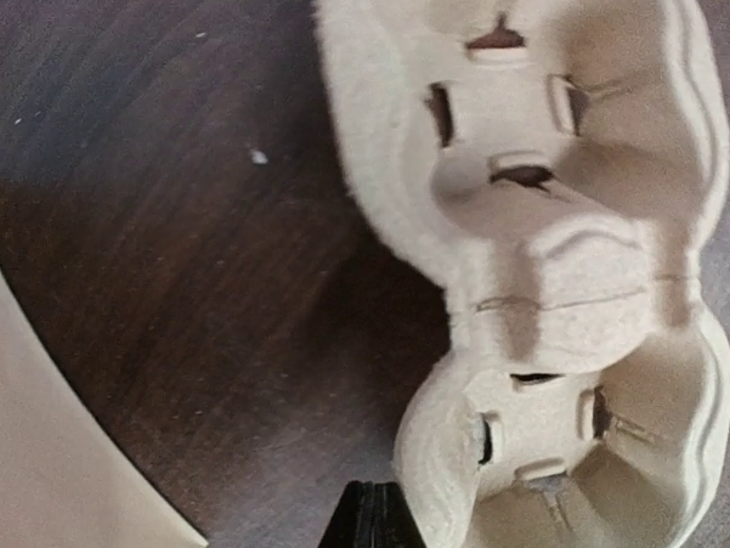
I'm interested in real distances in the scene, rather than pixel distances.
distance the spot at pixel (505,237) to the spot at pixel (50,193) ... 16 cm.
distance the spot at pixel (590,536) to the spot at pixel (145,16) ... 25 cm.
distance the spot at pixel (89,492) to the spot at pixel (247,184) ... 13 cm.
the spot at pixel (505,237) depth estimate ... 9 cm.
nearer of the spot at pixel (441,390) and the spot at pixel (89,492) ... The spot at pixel (441,390).
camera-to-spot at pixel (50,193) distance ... 13 cm.
